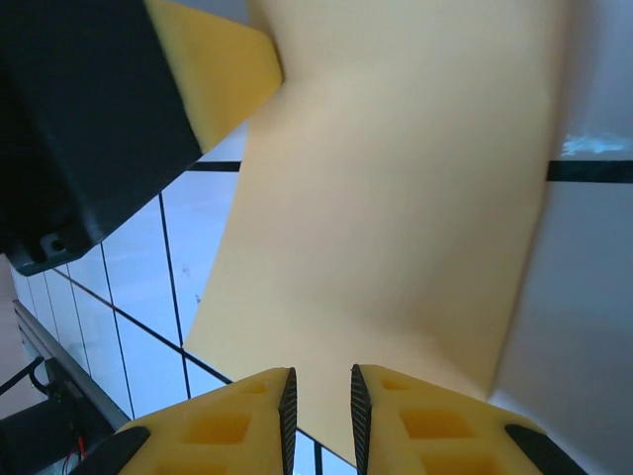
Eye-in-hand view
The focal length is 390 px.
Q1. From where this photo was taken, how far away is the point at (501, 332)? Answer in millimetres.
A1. The depth is 89 millimetres.

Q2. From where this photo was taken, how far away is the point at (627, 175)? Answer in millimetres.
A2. The depth is 68 millimetres.

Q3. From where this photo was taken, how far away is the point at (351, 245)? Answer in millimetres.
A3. The depth is 114 millimetres.

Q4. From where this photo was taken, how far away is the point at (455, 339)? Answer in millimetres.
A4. The depth is 98 millimetres.

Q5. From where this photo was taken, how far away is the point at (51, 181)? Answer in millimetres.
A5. The depth is 90 millimetres.

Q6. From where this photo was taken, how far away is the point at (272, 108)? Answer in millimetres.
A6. The depth is 124 millimetres.

